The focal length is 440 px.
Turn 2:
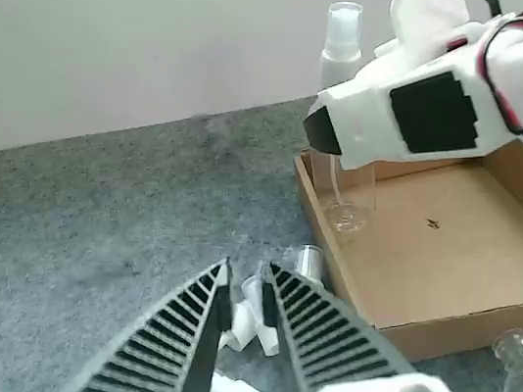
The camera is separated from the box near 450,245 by 0.293 m.
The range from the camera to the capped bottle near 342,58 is 0.240 m.
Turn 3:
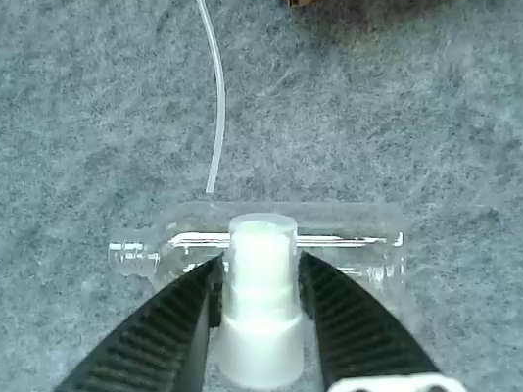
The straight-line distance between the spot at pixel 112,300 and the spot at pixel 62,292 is 0.023 m.
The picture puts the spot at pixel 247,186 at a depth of 0.190 m.
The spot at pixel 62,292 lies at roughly 0.201 m from the camera.
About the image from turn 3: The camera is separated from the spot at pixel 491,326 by 0.182 m.
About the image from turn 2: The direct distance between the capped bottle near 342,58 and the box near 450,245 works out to 0.143 m.
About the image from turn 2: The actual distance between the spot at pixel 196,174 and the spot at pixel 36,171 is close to 0.161 m.
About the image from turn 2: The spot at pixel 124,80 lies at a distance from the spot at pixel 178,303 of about 0.369 m.
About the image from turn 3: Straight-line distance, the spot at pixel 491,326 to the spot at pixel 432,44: 0.117 m.
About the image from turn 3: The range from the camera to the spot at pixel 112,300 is 0.198 m.
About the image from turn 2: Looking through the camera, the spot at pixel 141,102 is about 0.448 m away.
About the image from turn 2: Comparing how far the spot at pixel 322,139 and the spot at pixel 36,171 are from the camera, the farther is the spot at pixel 36,171.
